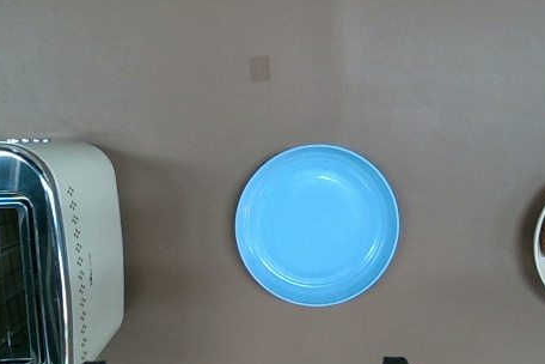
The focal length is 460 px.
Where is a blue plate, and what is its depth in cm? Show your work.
Pixel: (317, 212)
Opposite edges: (259, 283), (374, 168)
Size in pixels = √((374 - 259)² + (283 - 168)²) = 163 px
Real size ≈ 19.8 cm
Distance from the camera = focal length · real size / size in pixels = 460 · 19.8 / 163 = 55.9 cm
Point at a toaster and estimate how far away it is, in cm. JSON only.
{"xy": [30, 206], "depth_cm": 38.9}
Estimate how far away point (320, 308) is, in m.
0.595
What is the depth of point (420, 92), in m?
0.566
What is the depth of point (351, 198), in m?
0.571
